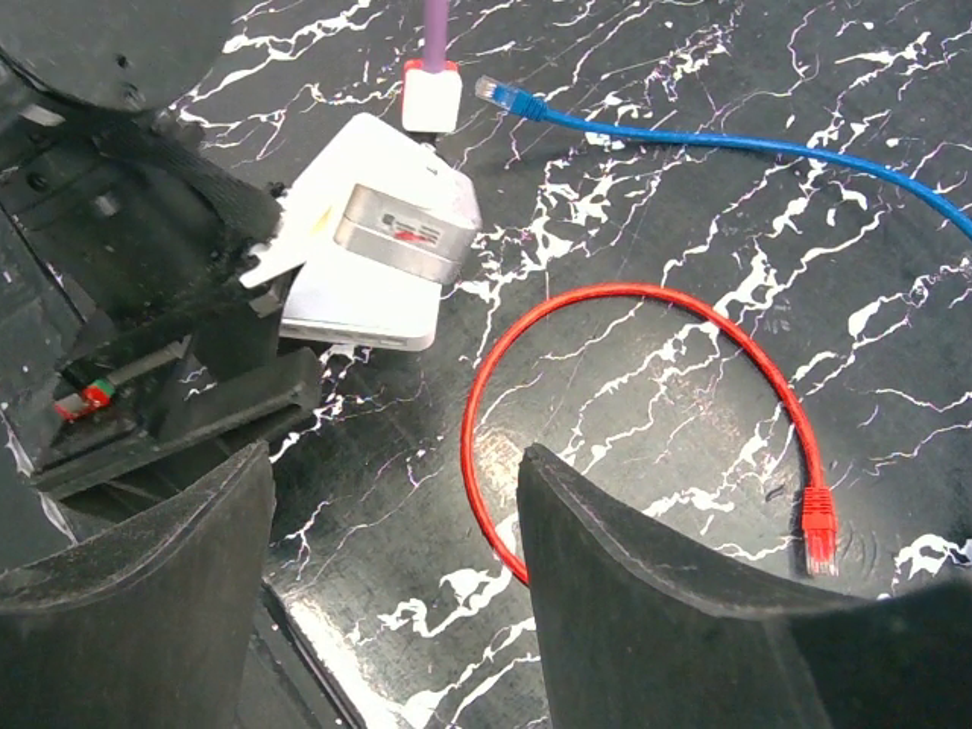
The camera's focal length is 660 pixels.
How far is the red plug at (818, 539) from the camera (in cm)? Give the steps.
Physical size ≈ 4.2 cm
Endpoints: (817, 486), (820, 574)
Apparent size = sqrt((820 - 817)^2 + (574 - 486)^2) = 88 px
Depth = focal length * physical size / apparent size = 660 * 4.2 / 88 = 31.5 cm
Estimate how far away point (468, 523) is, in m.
0.338
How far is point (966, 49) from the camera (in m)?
0.410
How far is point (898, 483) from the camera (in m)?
0.330
